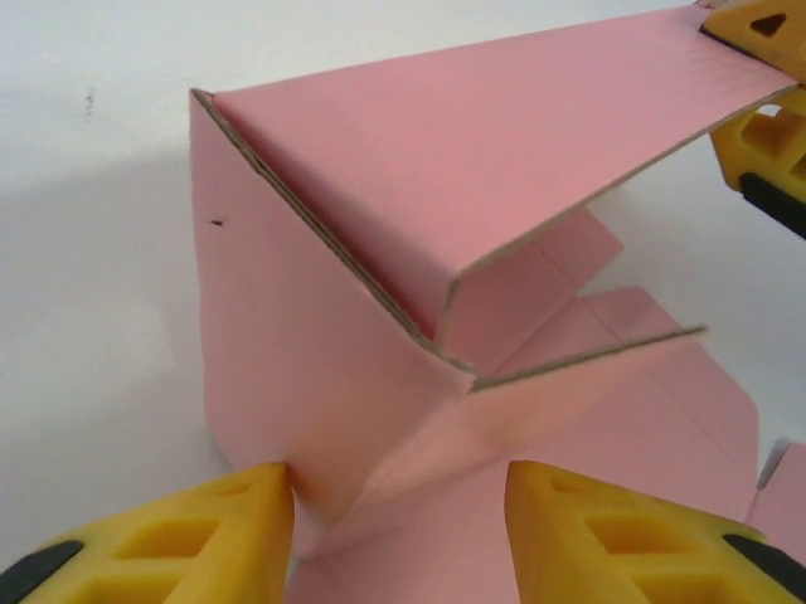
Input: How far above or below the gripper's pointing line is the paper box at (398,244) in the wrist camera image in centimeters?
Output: up by 5.4 cm
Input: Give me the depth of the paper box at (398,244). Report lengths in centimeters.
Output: 5.3 cm
